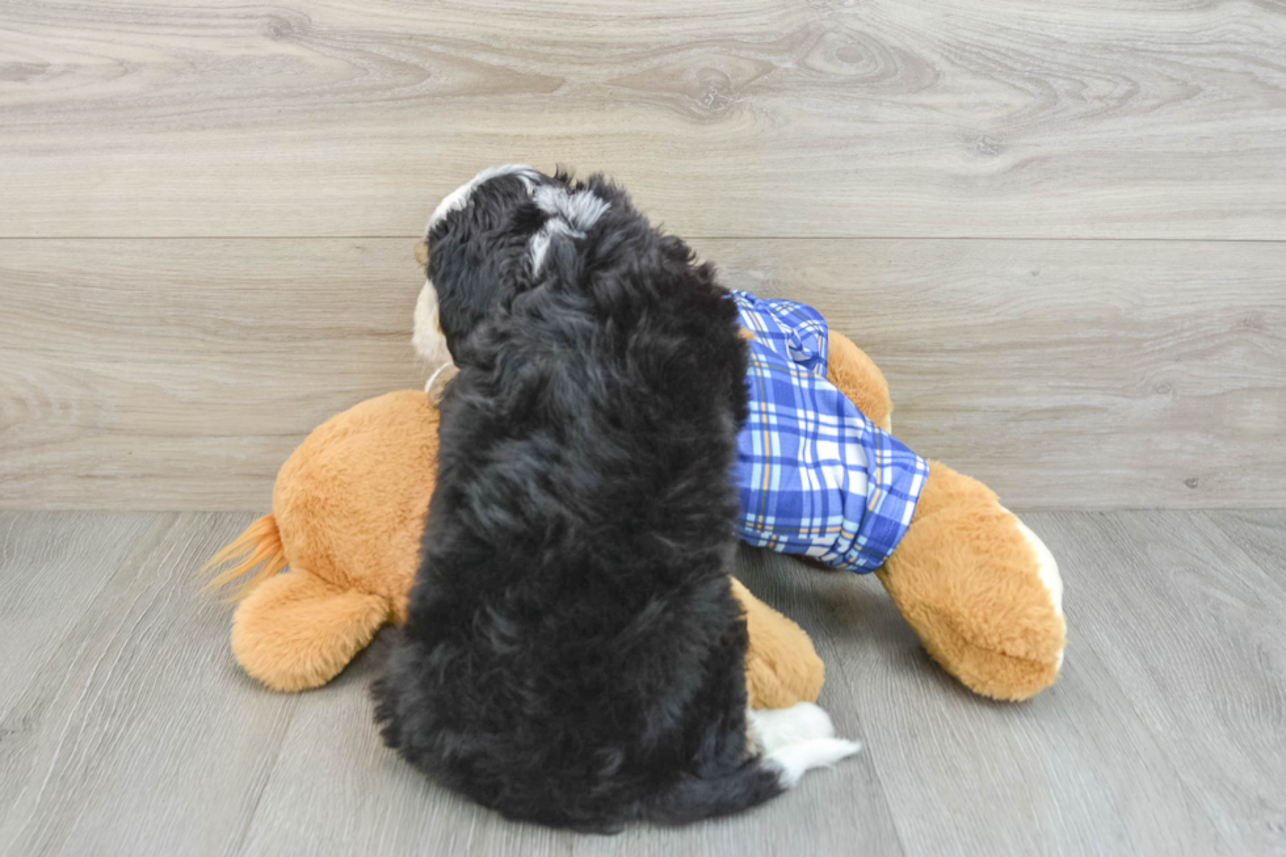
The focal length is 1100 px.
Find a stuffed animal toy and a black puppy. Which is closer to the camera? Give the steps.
Stuffed animal toy: at (831, 522), depth ≈ 63.1 cm
Black puppy: at (580, 522), depth ≈ 54.0 cm
Depths: 54.0 < 63.1
Closer to the camera: black puppy
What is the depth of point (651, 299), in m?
0.577
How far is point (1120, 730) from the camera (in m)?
0.622
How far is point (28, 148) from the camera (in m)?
0.754
